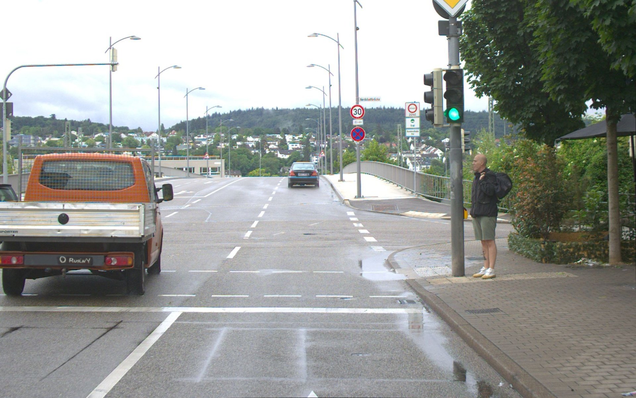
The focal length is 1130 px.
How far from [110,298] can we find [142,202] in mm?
2008

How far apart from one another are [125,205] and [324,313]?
4.04 metres

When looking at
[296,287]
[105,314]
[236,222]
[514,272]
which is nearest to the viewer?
[105,314]

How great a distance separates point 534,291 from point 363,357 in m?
4.98

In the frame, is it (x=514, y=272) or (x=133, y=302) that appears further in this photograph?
(x=514, y=272)

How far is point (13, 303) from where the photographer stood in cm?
1424

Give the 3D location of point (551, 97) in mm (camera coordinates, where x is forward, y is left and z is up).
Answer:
(21777, -4521, 1863)

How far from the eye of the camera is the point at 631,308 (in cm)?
1236

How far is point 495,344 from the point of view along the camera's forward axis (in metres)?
10.3

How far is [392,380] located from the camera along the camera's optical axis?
8951mm

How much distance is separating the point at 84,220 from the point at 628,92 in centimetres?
877

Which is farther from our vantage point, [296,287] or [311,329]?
[296,287]

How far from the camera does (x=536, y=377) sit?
8.44 metres

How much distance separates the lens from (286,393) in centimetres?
834

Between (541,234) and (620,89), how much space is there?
12.1 ft

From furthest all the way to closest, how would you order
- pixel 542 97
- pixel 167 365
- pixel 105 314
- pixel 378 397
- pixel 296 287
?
pixel 542 97 → pixel 296 287 → pixel 105 314 → pixel 167 365 → pixel 378 397

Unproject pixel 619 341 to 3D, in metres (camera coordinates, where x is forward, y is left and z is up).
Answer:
(9.98, -2.67, -1.28)

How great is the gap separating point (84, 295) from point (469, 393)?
823 cm

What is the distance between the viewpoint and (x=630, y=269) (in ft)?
57.1

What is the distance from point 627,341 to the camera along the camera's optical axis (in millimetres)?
9969

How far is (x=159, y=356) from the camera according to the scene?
9.95 metres

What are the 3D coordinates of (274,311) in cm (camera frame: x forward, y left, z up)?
(1371, 50, -139)

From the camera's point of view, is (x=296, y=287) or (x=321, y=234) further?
(x=321, y=234)
